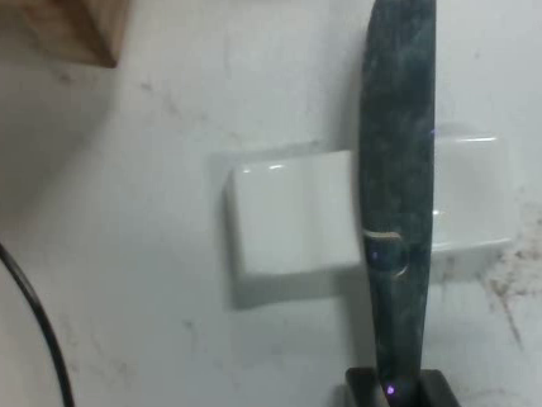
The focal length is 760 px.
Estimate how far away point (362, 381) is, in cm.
17.3
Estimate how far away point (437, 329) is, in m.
0.198
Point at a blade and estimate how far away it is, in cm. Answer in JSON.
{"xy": [397, 135], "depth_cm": 18.1}
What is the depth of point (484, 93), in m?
0.204
